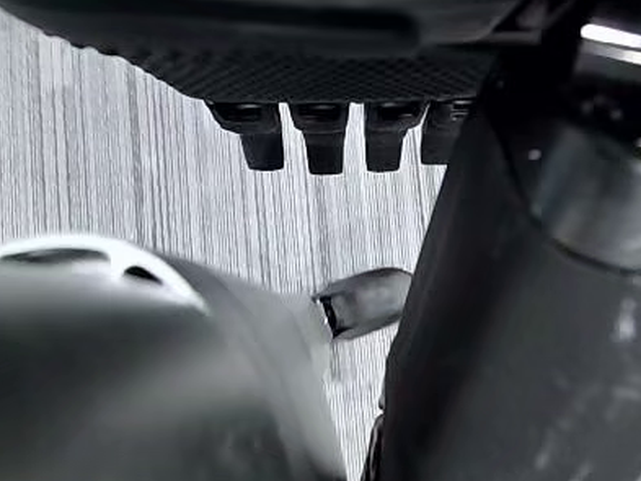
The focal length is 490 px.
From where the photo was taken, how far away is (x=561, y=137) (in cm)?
4.5

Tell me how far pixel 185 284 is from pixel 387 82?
2.73 inches

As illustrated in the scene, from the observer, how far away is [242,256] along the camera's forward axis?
1.995 feet

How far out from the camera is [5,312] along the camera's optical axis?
76 millimetres

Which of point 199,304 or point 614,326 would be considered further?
point 199,304

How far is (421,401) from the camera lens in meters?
0.064

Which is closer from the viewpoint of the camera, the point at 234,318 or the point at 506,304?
the point at 506,304

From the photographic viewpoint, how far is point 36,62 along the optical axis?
0.645m

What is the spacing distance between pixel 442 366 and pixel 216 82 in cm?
5.9

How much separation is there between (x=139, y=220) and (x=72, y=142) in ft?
0.425

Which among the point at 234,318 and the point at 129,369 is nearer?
the point at 129,369

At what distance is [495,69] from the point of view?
0.193ft

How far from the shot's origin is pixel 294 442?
0.311 feet

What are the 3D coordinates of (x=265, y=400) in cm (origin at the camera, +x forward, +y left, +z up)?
(10.3, 1.1, -3.3)

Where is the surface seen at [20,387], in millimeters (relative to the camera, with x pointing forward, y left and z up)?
(67, 38, -19)

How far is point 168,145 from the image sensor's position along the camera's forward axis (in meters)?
0.627

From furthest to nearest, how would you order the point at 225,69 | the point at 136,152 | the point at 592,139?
the point at 136,152
the point at 225,69
the point at 592,139

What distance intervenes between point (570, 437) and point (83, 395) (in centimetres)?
6.4

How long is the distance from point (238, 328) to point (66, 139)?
607 millimetres

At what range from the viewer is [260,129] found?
0.448 ft

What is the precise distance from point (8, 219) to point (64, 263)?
1.919 ft

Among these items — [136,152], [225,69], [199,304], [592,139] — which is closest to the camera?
[592,139]

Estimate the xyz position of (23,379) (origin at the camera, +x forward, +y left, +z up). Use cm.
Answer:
(6.8, 3.9, -1.8)
